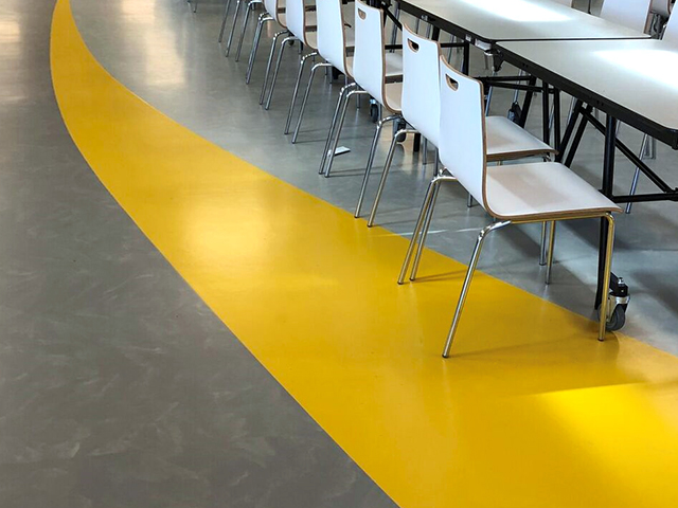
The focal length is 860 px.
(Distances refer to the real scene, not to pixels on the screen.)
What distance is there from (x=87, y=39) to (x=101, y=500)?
17.0 ft

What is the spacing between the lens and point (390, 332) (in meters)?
3.07

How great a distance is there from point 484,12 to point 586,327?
1720 mm

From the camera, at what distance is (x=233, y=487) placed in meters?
2.31

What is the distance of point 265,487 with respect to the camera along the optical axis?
2319 mm

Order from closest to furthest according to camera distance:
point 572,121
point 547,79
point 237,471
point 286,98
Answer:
1. point 237,471
2. point 547,79
3. point 572,121
4. point 286,98

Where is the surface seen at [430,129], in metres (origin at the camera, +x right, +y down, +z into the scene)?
(0.34, -0.46, 3.24)

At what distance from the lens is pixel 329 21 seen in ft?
13.8

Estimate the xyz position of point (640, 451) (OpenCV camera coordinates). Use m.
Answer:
(0.85, 0.56, 2.58)

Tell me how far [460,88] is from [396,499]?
4.12 feet

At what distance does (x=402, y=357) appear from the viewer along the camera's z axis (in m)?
2.94

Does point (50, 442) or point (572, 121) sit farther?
point (572, 121)

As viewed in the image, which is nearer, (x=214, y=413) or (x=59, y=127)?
(x=214, y=413)

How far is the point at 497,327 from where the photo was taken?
3155mm

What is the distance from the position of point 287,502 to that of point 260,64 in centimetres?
454

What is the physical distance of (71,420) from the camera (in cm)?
249

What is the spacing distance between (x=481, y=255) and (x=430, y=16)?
121 cm

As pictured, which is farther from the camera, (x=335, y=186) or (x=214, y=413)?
(x=335, y=186)

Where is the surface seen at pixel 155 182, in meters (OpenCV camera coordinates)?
(-0.90, -0.35, 4.15)

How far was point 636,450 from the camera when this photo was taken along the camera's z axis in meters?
2.58

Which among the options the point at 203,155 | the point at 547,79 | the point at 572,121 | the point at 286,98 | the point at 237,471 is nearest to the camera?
the point at 237,471

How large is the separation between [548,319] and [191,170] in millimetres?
1949

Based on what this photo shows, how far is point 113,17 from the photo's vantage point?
7.35m
